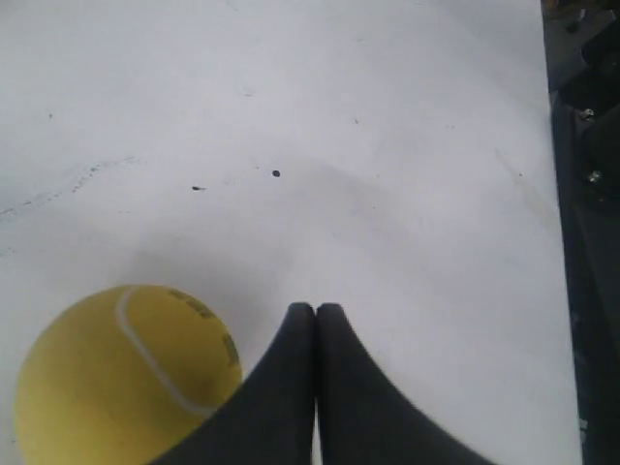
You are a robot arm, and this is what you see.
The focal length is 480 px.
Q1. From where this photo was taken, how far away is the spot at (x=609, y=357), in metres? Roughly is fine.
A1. I'd say 0.26 metres.

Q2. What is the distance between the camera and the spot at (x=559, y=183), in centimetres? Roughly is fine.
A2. 34 centimetres, roughly.

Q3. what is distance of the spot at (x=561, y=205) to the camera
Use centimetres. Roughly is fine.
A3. I'd say 33 centimetres.

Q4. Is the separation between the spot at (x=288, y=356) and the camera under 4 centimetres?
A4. no

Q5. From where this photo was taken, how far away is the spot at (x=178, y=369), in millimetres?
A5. The camera is 117 millimetres from the spot at (x=178, y=369).

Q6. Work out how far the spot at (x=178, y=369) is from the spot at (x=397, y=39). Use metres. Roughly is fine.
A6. About 0.31 metres apart.

